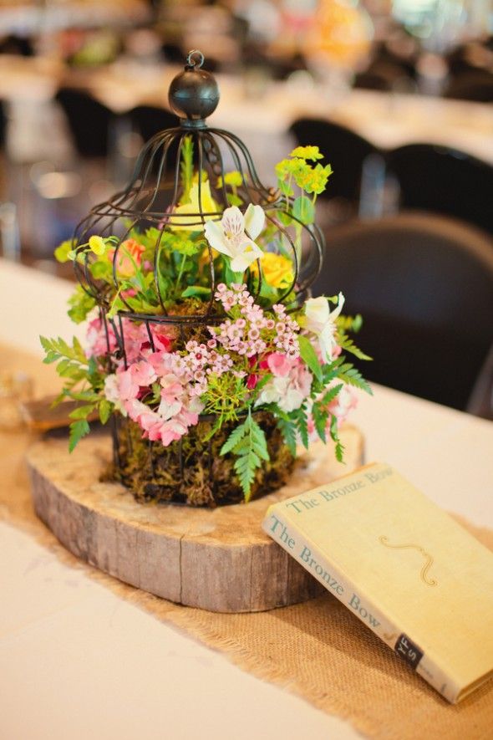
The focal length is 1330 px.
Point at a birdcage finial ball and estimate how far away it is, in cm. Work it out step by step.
Location: (194, 90)
Opposite edges: (192, 120), (195, 49)
Span in pixels = √((195 − 192)² + (120 − 49)²) = 71 px
Actual span ≈ 5.6 cm
Depth = focal length × actual span ÷ span in pixels = 1330 × 5.6 ÷ 71 = 104.9 cm
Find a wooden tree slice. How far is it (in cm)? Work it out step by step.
Location: (175, 532)
Opposite edges: (35, 504), (321, 587)
Span in pixels = √((321 − 35)² + (587 − 504)²) = 298 px
Actual span ≈ 23.5 cm
Depth = focal length × actual span ÷ span in pixels = 1330 × 23.5 ÷ 298 = 104.9 cm
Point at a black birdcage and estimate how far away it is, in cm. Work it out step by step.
Location: (161, 215)
Opposite edges: (158, 496), (201, 54)
Span in pixels = √((201 − 158)² + (496 − 54)²) = 444 px
Actual span ≈ 35.9 cm
Depth = focal length × actual span ÷ span in pixels = 1330 × 35.9 ÷ 444 = 107.5 cm
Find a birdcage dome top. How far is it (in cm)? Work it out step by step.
Location: (195, 222)
Opposite edges: (137, 319), (240, 141)
Span in pixels = √((240 − 137)² + (319 − 141)²) = 206 px
Actual span ≈ 16.6 cm
Depth = focal length × actual span ÷ span in pixels = 1330 × 16.6 ÷ 206 = 107.2 cm
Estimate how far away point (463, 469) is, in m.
1.27
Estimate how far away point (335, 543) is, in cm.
99.9
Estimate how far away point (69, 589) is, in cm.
105.8
